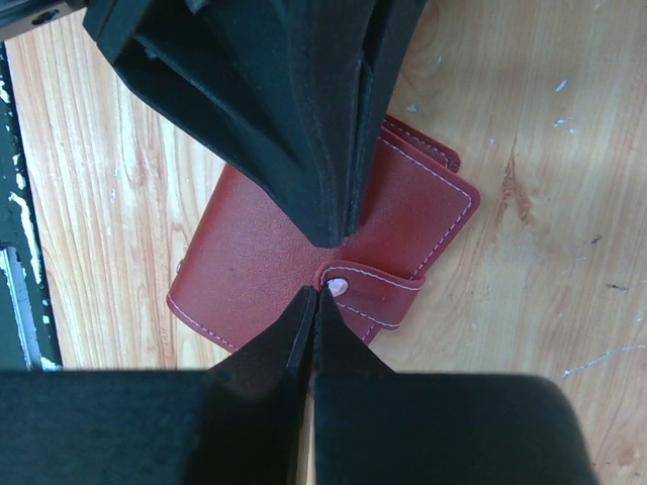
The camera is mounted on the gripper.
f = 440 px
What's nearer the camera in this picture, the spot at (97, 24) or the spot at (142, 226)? spot at (97, 24)
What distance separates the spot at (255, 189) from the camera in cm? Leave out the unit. 14.8
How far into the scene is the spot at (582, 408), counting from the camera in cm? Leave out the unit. 16.2
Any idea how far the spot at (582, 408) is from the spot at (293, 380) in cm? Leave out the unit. 14.1
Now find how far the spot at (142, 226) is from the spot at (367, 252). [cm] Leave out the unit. 10.2
